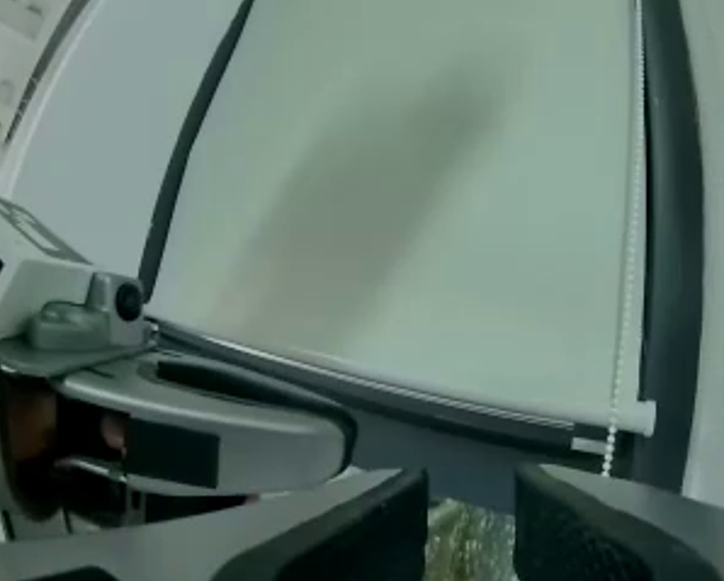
Okay, how far behind pixel 647,142 does the blind @ 428,132 sit? 137 millimetres
does pixel 491,254 sit closer to the lens than pixel 465,52 does Yes
Depth check: which is nearer the camera, pixel 462,115 or pixel 202,536? Pixel 202,536
